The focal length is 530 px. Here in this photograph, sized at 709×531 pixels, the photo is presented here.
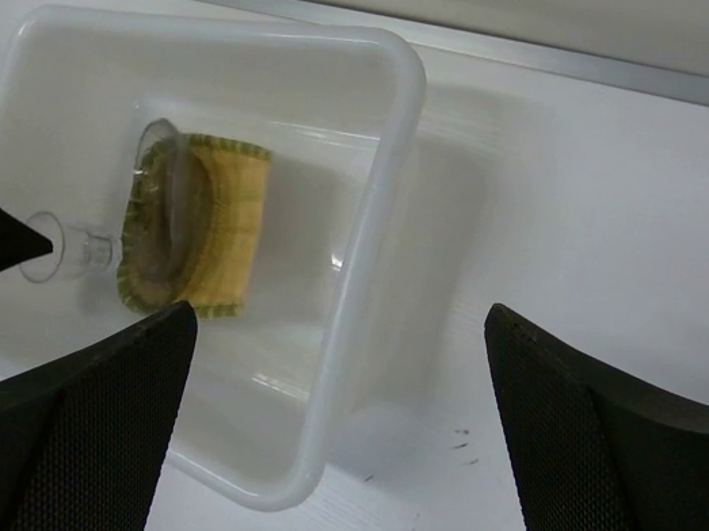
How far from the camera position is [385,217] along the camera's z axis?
32.1cm

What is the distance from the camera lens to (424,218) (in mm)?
441

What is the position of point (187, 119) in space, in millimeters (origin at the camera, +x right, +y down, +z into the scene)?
(-170, -148, 537)

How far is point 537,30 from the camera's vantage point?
410 millimetres

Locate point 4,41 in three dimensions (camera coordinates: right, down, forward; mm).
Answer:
(-447, -287, 666)

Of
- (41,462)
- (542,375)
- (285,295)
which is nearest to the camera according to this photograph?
(41,462)

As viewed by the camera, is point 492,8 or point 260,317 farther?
point 260,317

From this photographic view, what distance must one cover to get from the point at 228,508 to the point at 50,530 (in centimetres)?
44.2

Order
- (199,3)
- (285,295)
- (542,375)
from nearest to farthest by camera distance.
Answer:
1. (542,375)
2. (285,295)
3. (199,3)

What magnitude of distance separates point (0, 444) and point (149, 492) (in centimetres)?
5.7

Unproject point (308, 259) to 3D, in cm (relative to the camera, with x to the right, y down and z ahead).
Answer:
(-4.1, -0.6, 47.3)

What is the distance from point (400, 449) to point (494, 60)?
32.7 centimetres

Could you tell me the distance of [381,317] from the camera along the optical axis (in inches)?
17.57

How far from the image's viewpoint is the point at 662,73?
1.269 feet

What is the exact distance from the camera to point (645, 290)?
0.376 m

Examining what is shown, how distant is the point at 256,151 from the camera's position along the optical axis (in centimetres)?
46.9

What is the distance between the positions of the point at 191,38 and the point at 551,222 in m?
0.309

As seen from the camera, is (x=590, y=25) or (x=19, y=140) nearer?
(x=590, y=25)

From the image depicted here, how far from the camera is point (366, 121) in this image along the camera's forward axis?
0.438 m

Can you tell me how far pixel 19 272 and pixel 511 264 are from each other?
0.459m

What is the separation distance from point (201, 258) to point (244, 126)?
0.136 m

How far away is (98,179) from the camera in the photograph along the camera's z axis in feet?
1.832

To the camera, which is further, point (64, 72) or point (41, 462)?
point (64, 72)
